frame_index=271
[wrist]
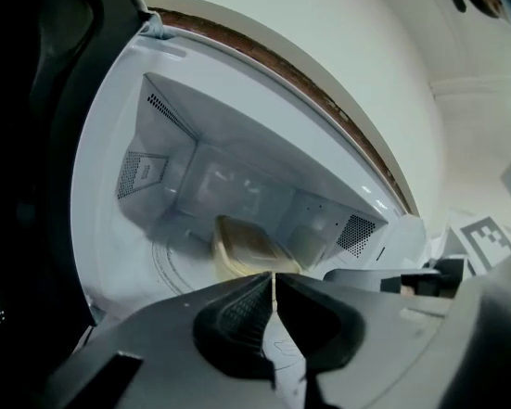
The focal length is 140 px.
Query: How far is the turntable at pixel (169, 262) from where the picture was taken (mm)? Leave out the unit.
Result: 161
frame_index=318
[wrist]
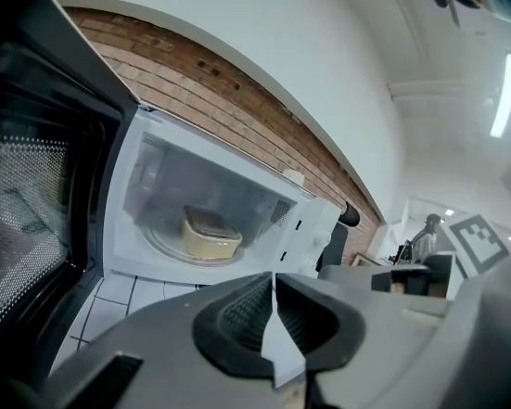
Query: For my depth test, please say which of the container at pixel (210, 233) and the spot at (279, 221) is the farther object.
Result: spot at (279, 221)
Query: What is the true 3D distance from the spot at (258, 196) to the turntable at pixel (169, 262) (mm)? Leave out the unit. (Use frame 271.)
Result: 254
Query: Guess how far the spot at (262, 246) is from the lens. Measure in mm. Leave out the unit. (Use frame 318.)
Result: 328
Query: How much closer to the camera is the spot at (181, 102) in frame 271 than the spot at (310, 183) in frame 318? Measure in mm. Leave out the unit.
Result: 820
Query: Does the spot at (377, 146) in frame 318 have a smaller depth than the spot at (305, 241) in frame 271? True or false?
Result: False
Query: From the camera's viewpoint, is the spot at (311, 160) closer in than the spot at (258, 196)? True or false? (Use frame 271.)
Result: True
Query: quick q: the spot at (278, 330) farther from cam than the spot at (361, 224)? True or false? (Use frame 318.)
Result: False
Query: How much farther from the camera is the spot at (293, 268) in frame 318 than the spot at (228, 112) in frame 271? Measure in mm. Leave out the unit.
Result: 206
